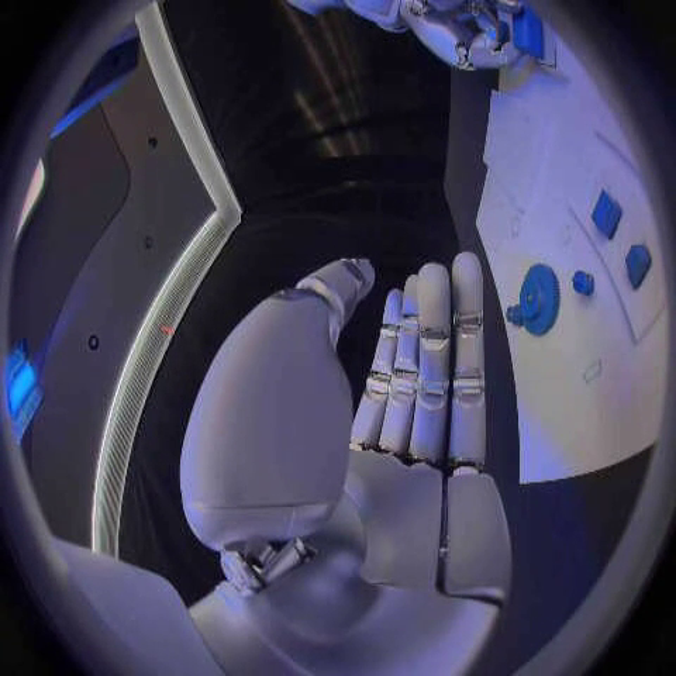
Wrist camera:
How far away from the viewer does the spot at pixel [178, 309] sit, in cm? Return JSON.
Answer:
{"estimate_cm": 102.8}
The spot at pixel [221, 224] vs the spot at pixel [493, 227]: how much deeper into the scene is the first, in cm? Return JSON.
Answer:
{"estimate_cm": 108.2}
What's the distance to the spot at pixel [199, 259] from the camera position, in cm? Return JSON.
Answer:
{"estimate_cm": 116.3}
